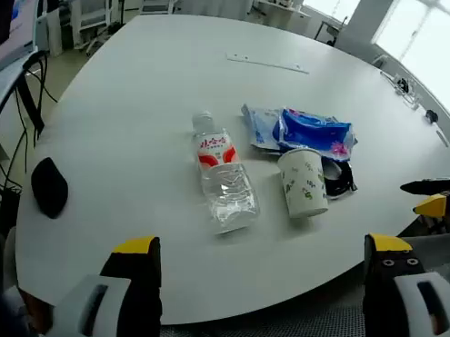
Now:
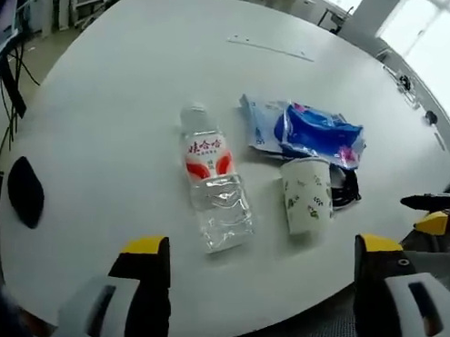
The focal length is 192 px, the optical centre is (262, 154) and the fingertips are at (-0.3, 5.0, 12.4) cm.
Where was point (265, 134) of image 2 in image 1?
[265, 136]
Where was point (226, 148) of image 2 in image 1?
[231, 143]
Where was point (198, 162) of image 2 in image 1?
[208, 154]
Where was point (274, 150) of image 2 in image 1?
[272, 147]
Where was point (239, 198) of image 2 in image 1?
[243, 182]
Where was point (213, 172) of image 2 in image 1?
[220, 161]
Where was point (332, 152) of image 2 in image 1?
[325, 147]
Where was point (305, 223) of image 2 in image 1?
[302, 205]
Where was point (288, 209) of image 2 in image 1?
[287, 194]
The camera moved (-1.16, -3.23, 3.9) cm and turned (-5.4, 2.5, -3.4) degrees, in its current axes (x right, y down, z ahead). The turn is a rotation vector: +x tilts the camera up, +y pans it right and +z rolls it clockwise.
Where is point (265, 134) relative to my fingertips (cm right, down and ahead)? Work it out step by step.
Match in image 1: (265, 136)
Lens distortion: small
Corrected for the turn = (265, 136) rotated by (5.4, -2.5, 3.4) degrees = (258, 117)
Parallax in y = 117 - 134 = -17 px
Pixels from centre = 117 - 154 = -37 px
Depth = (focal length * move down - pixels from centre * move ahead) / parallax = (192 * (-3.23) - (-37) * 3.9) / (-17) = (-620.16 - (-144.3)) / (-17) = -475.86 / (-17) = 28.0 cm
Right of the camera = (x - centre x) * depth / focal length = (265 - 262) * 28.0 / 192 = 0.4 cm
Down from the camera = (y - centre y) * depth / focal length = (134 - 154) * 28.0 / 192 = -2.9 cm
From the fingertips = (right, down, depth) - fingertips = (0.4, -2.9, 28.0) - (-0.3, 5.0, 12.4) = (0.7, -7.9, 15.6) cm
Is that point where the fingertips would close? no
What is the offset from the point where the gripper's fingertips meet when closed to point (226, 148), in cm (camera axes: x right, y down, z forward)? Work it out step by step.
Match in image 1: (231, 143)
Lens distortion: small
Corrected for the turn = (231, 143) rotated by (5.4, -2.5, 3.4) degrees = (223, 122)
Parallax in y = 122 - 148 = -26 px
Pixels from centre = 122 - 154 = -32 px
Depth = (focal length * move down - pixels from centre * move ahead) / parallax = (192 * (-3.23) - (-32) * 3.9) / (-26) = (-620.16 - (-124.8)) / (-26) = -495.36 / (-26) = 19.1 cm
Right of the camera = (x - centre x) * depth / focal length = (226 - 262) * 19.1 / 192 = -3.6 cm
Down from the camera = (y - centre y) * depth / focal length = (148 - 154) * 19.1 / 192 = -0.6 cm
From the fingertips = (right, down, depth) - fingertips = (-3.6, -0.6, 19.1) - (-0.3, 5.0, 12.4) = (-3.3, -5.6, 6.7) cm
Is that point where the fingertips would close? no
